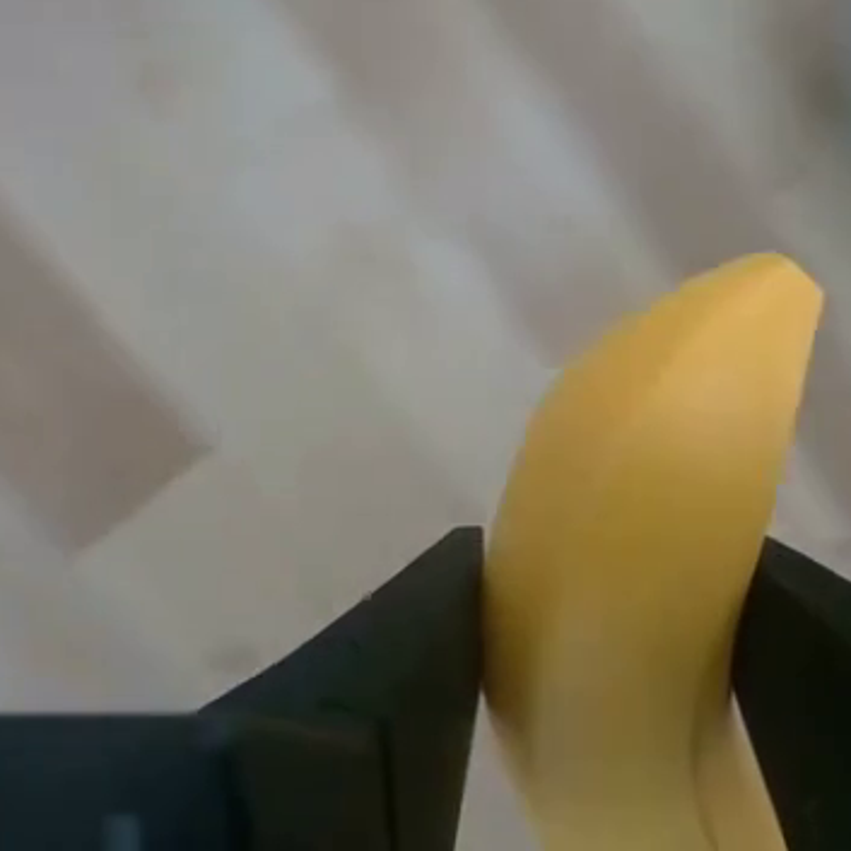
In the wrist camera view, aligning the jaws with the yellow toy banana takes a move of 0 mm right and 16 mm up.
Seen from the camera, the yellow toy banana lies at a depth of 83 mm.
